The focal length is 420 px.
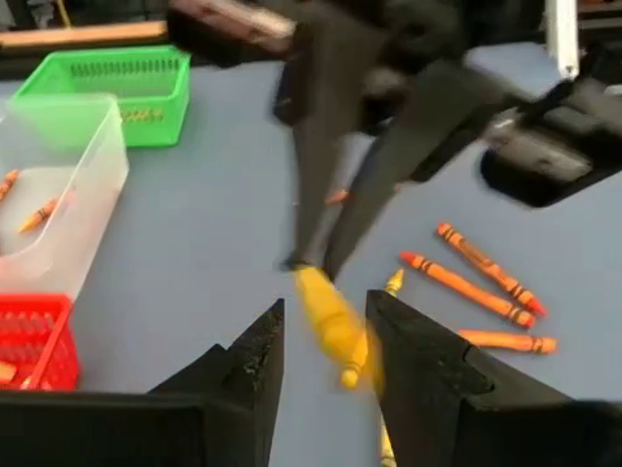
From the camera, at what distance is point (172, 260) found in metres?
0.294

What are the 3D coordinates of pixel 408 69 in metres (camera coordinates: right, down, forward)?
(0.035, -0.059, 0.154)

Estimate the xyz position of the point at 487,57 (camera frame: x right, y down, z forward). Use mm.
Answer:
(215, -215, 533)

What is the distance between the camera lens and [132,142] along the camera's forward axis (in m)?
0.382

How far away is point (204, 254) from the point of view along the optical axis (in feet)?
0.978

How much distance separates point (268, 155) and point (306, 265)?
267 mm

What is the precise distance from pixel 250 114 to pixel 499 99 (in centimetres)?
32.4

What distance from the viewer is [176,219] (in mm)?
322

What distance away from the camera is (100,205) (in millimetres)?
300

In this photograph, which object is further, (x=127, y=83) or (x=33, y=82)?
(x=127, y=83)

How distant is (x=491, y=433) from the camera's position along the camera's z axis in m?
0.053

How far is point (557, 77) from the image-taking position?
49.8 centimetres

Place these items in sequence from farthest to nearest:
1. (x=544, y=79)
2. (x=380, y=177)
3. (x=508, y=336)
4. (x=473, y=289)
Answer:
(x=544, y=79) > (x=473, y=289) > (x=508, y=336) > (x=380, y=177)

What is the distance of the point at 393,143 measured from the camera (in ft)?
0.456

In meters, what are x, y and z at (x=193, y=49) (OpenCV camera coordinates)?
(-0.051, -0.079, 0.177)

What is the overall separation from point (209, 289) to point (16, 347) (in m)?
0.116

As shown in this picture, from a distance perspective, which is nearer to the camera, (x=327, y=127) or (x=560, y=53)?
(x=327, y=127)

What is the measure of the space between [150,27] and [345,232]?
611mm

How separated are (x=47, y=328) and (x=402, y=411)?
208 millimetres

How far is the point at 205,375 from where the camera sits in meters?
0.061

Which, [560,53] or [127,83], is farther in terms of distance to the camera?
[560,53]

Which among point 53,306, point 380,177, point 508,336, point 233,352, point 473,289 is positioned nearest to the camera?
point 233,352

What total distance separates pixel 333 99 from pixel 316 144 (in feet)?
0.053
